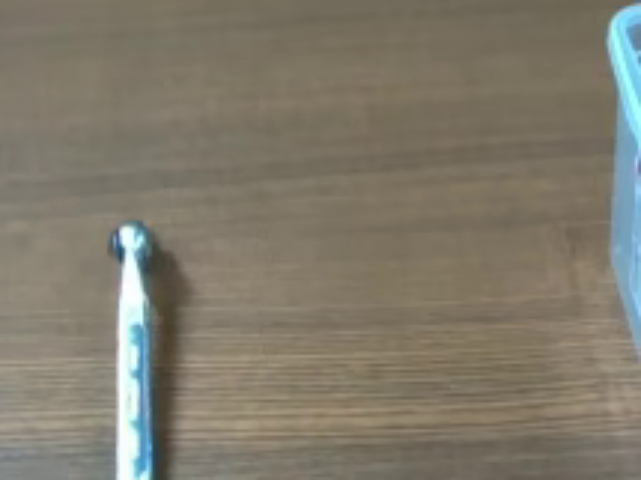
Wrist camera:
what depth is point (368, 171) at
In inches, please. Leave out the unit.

16.3

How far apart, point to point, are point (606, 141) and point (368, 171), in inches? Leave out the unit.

4.2

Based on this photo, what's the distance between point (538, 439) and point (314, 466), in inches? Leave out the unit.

2.7

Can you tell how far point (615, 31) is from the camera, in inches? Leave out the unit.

11.6

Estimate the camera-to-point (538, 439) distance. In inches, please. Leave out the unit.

12.0

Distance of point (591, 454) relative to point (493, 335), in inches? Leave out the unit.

2.2

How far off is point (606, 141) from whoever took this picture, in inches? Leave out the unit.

16.7

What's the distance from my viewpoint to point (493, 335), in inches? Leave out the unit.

13.3

